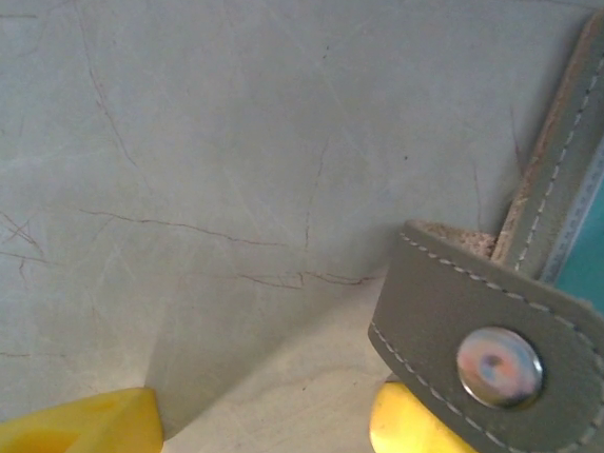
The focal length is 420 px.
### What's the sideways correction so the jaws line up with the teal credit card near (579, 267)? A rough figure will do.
About 2in to the right, I think.

